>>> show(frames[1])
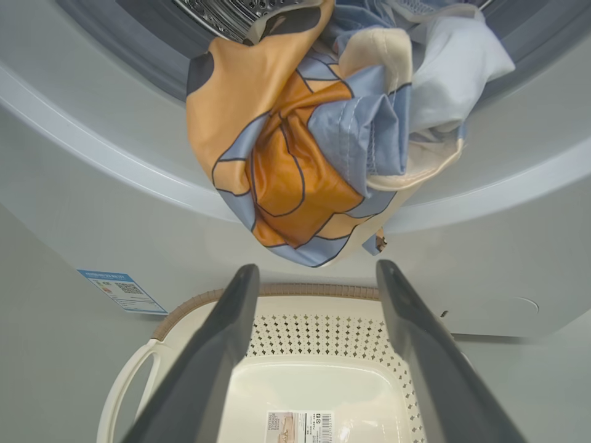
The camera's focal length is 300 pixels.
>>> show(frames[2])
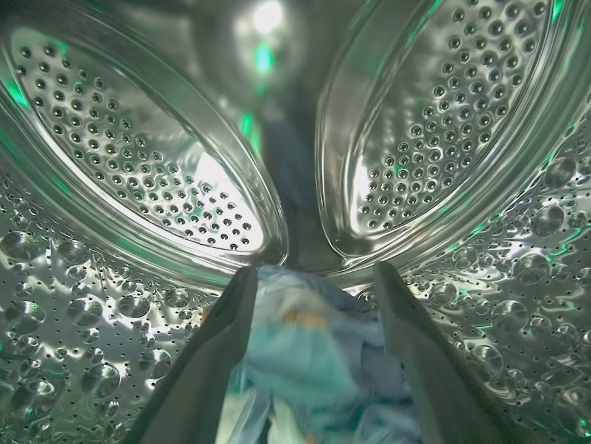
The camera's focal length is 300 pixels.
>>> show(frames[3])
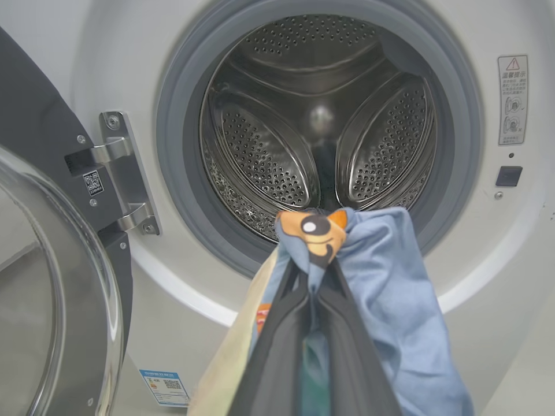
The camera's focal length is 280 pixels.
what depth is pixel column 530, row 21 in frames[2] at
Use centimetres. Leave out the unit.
18.7
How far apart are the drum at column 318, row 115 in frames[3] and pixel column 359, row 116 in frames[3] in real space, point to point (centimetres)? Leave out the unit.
8.0
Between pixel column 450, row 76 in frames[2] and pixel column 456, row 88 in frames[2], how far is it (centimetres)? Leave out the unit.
1.0
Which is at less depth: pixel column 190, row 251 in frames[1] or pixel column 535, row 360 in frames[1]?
pixel column 190, row 251 in frames[1]
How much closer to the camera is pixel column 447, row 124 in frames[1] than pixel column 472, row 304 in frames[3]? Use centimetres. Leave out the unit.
18.5
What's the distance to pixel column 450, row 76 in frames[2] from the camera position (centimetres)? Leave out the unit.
21.7
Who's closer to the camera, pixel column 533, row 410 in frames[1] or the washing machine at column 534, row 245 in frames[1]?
washing machine at column 534, row 245 in frames[1]
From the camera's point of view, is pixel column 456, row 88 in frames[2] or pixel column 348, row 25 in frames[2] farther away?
pixel column 456, row 88 in frames[2]
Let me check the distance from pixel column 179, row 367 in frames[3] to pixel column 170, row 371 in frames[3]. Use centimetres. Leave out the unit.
2.1
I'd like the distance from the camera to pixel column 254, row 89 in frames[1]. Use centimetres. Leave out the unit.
14.7
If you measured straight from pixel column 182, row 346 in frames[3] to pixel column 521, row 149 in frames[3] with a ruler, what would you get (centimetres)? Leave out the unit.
48.5
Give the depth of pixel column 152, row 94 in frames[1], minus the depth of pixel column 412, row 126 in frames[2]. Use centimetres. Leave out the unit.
-3.6
